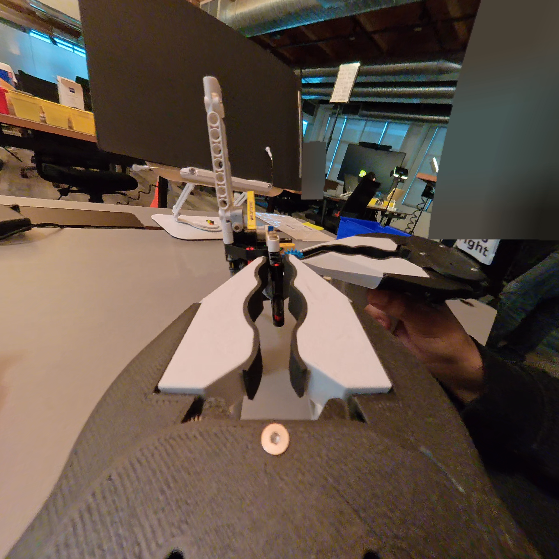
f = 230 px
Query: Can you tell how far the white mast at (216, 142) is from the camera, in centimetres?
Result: roughly 14.0cm
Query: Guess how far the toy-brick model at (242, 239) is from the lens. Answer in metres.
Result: roughly 0.173m
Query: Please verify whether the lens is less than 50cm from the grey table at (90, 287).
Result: yep
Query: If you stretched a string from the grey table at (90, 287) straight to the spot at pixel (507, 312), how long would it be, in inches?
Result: roughly 81.1in
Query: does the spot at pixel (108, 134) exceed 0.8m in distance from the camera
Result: nope
